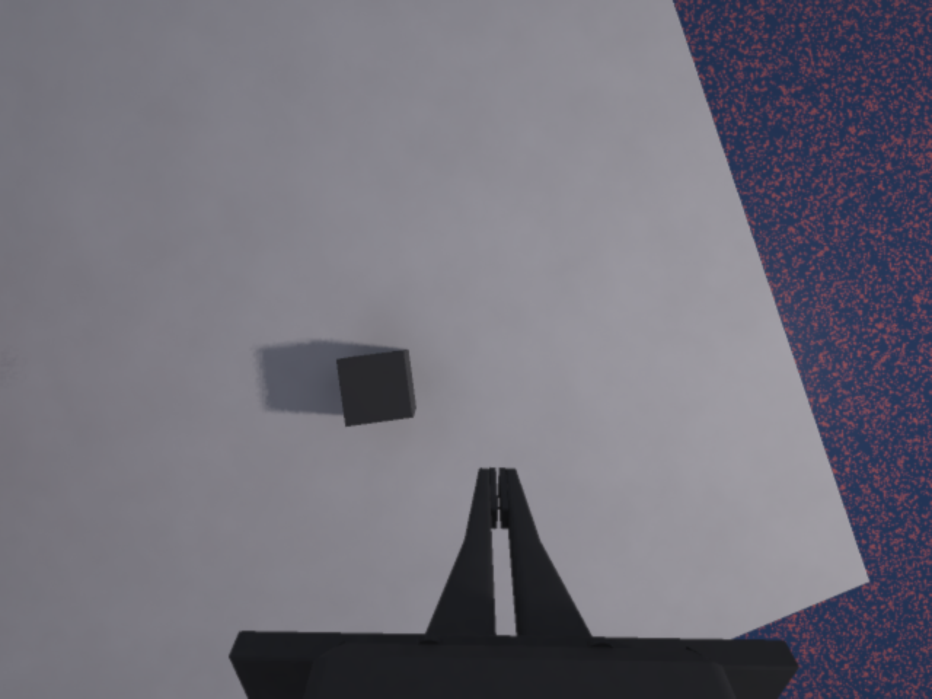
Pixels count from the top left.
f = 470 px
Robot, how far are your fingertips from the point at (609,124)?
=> About 325mm.
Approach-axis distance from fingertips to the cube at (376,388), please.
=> About 147mm.
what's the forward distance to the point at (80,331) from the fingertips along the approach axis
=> About 192mm.
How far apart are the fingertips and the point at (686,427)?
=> About 281mm.
